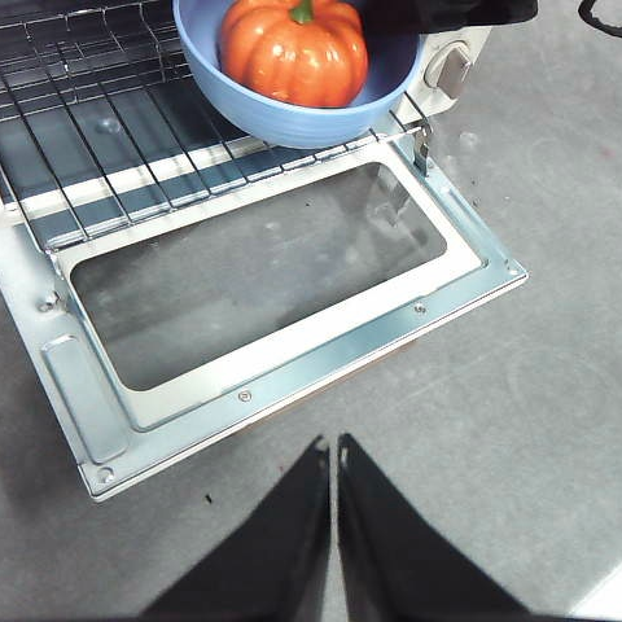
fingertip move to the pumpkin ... 21 millimeters left, 90 millimeters up, 221 millimeters forward
